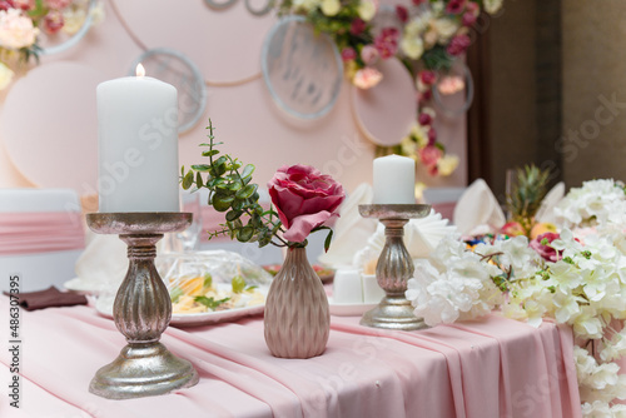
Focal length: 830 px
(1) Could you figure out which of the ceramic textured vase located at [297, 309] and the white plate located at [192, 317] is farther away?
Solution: My answer is the white plate.
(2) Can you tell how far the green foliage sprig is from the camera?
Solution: It's 0.860 m away.
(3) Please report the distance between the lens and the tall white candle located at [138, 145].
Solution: Depth: 0.811 m.
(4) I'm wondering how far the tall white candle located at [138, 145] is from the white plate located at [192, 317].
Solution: It comes to 0.330 m.
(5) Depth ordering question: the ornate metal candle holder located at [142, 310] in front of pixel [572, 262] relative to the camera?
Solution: Yep.
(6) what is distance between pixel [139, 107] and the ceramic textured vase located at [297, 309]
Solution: Just about 0.273 m.
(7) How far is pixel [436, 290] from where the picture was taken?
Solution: Maybe 0.992 m.
